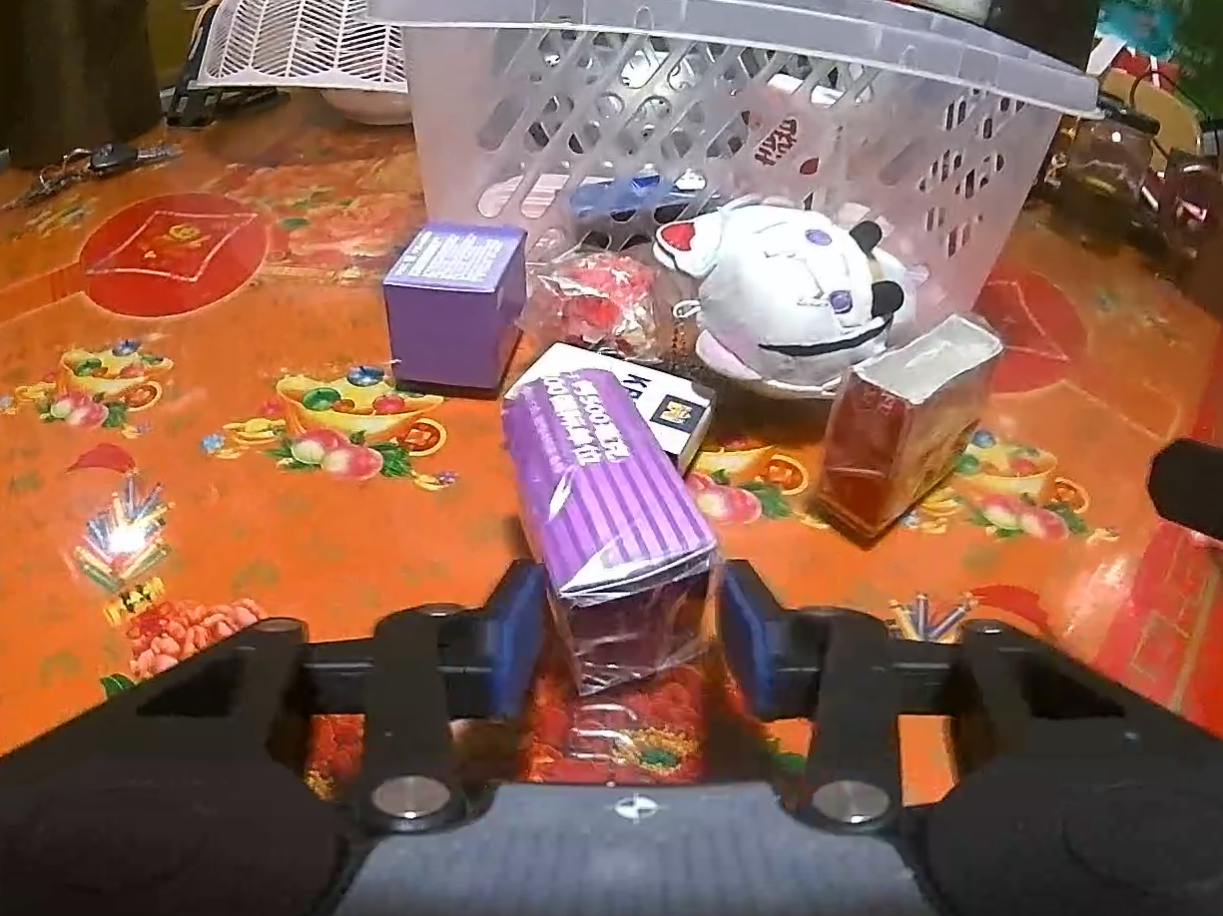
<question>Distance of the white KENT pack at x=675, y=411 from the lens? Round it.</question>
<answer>About 22 centimeters from the camera.</answer>
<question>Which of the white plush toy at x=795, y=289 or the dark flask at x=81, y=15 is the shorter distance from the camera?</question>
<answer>Should be the white plush toy.</answer>
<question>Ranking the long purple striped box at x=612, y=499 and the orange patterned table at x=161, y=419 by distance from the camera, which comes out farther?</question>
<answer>The farther one is the orange patterned table.</answer>
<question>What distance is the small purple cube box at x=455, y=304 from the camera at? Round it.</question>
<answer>The camera is 23 centimeters from the small purple cube box at x=455, y=304.</answer>
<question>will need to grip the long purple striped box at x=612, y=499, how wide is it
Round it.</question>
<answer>Probably around 3 centimeters.</answer>
